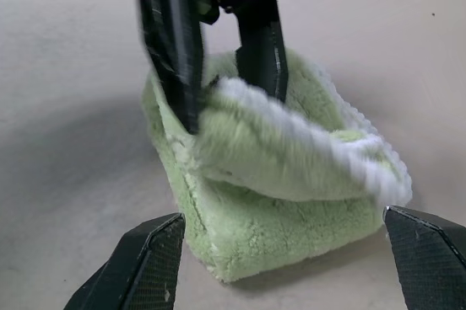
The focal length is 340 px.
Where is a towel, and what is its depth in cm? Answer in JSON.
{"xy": [252, 212], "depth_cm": 15.4}
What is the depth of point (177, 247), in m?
0.10
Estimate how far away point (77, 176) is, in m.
0.20
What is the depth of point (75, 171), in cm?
20.1
